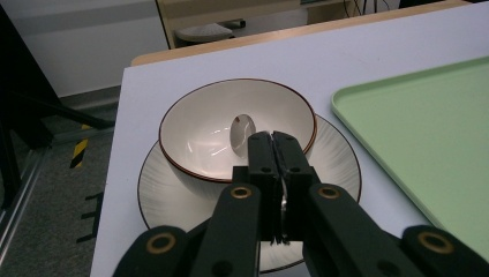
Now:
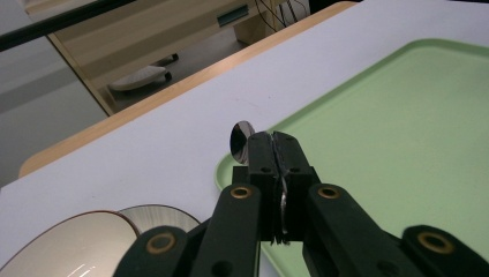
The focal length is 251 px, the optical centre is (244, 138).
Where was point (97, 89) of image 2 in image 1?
[171, 29]
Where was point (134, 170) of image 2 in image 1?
hidden
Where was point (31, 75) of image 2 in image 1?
out of view
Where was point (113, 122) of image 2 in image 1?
[215, 47]
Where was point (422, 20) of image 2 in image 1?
out of view
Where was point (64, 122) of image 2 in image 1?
[134, 51]
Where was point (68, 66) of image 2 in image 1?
[154, 0]
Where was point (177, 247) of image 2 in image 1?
on the gripper
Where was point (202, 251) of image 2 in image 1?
on the gripper
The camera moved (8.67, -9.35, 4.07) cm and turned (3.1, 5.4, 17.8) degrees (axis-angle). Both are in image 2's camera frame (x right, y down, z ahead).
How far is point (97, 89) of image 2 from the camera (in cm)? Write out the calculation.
Match in image 1: (171, 29)
Lens distortion: small
Corrected for the turn = (171, 29) rotated by (-3.1, -5.4, -17.8) degrees = (118, 72)
Shift in x = 118 − 97 = 21 px
Pixels from centre = 118 − 244 = -126 px
Depth = (focal length × move right − pixels from centre × move ahead) ÷ shift = (251 × 8.67 − (-126) × 4.07) ÷ 21 = (2176.17 − (-512.82)) ÷ 21 = 2688.99 ÷ 21 = 128.0 cm
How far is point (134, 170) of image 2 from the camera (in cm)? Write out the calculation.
Match in image 1: hidden, so can't triangulate
Depth by eye ≈ 32.1 cm
